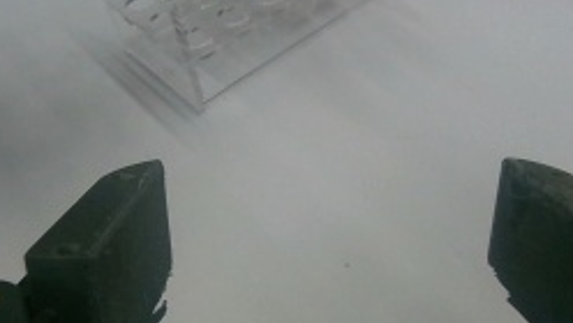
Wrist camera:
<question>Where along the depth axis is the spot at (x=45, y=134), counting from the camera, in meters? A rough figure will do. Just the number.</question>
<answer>0.27</answer>
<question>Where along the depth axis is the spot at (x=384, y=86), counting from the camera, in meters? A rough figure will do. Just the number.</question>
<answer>0.27</answer>
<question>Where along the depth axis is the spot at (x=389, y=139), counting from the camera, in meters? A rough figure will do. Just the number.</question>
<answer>0.25</answer>
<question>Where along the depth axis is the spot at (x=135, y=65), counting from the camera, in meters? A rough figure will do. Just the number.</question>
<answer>0.30</answer>
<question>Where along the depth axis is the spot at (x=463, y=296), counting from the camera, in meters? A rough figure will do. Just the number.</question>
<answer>0.19</answer>
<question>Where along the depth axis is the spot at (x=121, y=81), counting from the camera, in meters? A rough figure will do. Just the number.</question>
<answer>0.29</answer>
